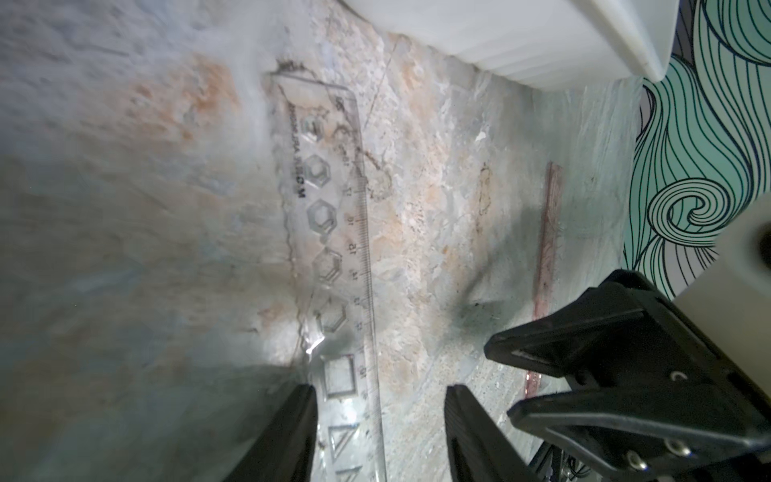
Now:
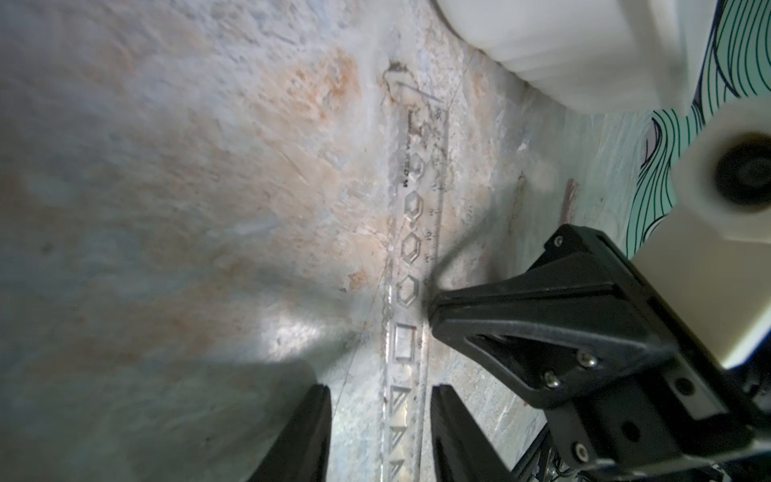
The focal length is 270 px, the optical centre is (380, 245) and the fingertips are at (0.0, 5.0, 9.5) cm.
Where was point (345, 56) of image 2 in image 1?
[209, 62]
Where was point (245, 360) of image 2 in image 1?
[119, 435]
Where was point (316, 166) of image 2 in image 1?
[186, 195]
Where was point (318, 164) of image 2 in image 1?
[190, 192]
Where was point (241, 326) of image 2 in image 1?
[104, 397]
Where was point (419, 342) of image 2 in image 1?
[362, 370]
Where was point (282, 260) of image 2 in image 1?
[153, 312]
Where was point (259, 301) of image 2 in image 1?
[128, 364]
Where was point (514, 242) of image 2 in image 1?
[486, 241]
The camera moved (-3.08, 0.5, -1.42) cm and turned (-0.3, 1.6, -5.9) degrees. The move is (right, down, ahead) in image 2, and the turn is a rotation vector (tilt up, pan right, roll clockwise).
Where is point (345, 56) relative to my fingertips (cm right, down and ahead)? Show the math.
Match in image 1: (209, 62)
Lens distortion: small
Corrected for the turn = (209, 62) rotated by (0.3, -1.6, 5.9) degrees = (218, 39)
Parallax in x = 218 - 345 = -127 px
Pixels from centre = 218 - 380 = -162 px
Depth = (focal length × move right - pixels from centre × move ahead) / parallax = (270 × (-3.08) - (-162) × (-1.42)) / (-127) = (-831.6 - 230.04) / (-127) = -1061.64 / (-127) = 8.4 cm
Right of the camera ≈ -1.1 cm
Down from the camera ≈ -5.5 cm
Offset = (right, down, depth) - fingertips = (-1.1, -5.5, 8.4) - (0.0, 5.0, 9.5) = (-1.1, -10.5, -1.1) cm
Would the fingertips close on that exact spot? no
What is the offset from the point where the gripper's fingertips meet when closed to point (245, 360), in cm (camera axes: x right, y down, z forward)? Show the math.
Match in image 1: (119, 435)
Lens distortion: small
Corrected for the turn = (119, 435) rotated by (0.3, -1.6, 5.9) degrees = (86, 409)
Parallax in x = 86 - 245 = -159 px
Pixels from centre = 86 - 380 = -294 px
Depth = (focal length × move right - pixels from centre × move ahead) / parallax = (270 × (-3.08) - (-294) × (-1.42)) / (-159) = (-831.6 - 417.48) / (-159) = -1249.08 / (-159) = 7.9 cm
Right of the camera ≈ -3.9 cm
Down from the camera ≈ 3.1 cm
Offset = (right, down, depth) - fingertips = (-3.9, 3.1, 7.9) - (0.0, 5.0, 9.5) = (-3.9, -1.9, -1.6) cm
Would the fingertips close on that exact spot? no
